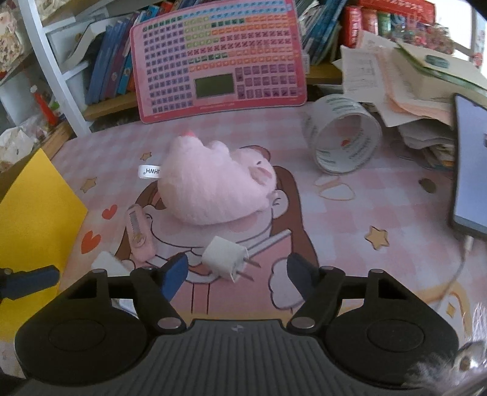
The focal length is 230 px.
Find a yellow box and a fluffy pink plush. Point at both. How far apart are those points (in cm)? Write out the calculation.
Yellow box: at (43, 215), depth ≈ 19.3 cm
Fluffy pink plush: at (205, 185), depth ≈ 18.0 cm
Offset in the image plane ≈ 20.0 cm
Depth offset = 19.3 − 18.0 = 1.3 cm
Straight-line distance = √(offset in the image plane² + depth offset²) = √(20.0² + 1.3²) = 20.0 cm
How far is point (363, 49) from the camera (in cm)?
30.0
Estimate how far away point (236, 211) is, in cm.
20.0
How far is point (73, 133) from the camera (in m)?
0.504
